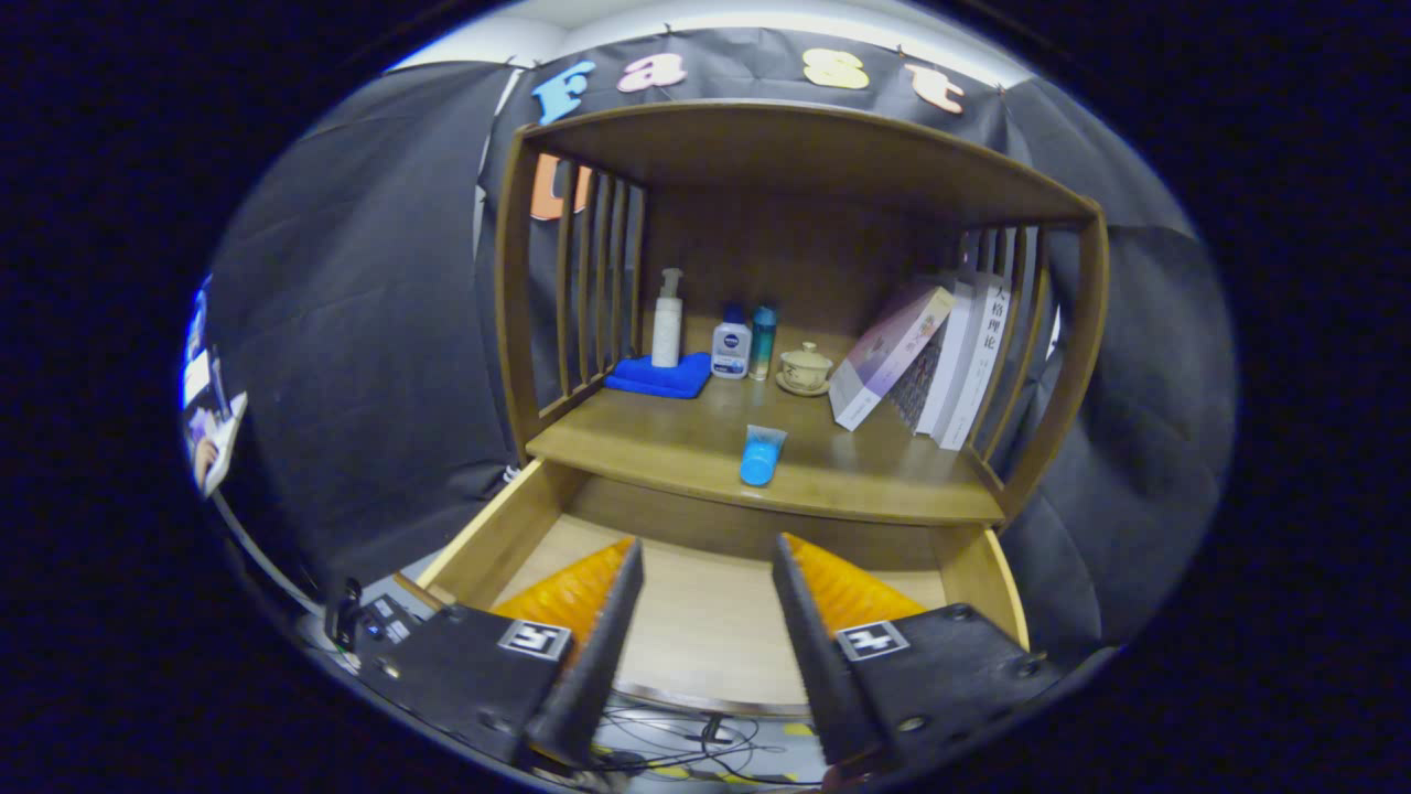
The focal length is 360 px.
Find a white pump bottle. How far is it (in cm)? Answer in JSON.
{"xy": [666, 320], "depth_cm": 55.0}
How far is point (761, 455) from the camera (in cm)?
31.1
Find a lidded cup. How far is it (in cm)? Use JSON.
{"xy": [806, 367], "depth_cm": 50.1}
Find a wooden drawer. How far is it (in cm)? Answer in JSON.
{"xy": [502, 529], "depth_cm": 27.6}
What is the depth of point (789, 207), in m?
0.477
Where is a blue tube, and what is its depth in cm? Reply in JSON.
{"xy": [761, 454], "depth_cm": 31.2}
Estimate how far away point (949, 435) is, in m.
0.389
